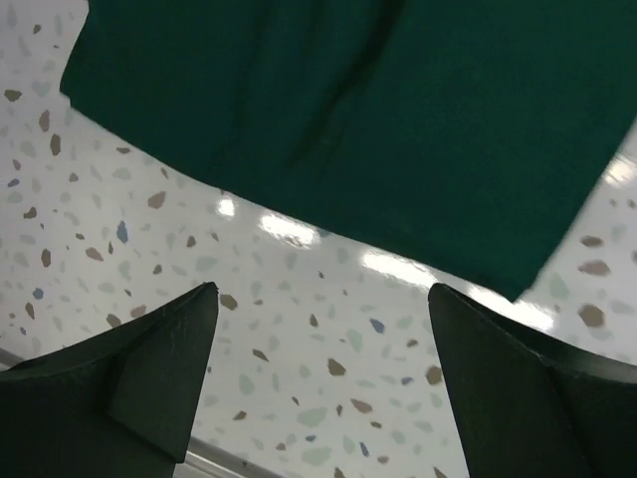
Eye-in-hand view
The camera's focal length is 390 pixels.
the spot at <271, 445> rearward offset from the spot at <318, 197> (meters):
0.079
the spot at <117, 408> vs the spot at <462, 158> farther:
spot at <462, 158>
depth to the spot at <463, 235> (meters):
0.294
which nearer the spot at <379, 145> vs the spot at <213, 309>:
spot at <213, 309>
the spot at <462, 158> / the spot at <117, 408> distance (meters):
0.262
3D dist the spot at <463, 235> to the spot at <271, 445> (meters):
0.281
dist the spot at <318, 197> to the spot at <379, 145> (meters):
0.064
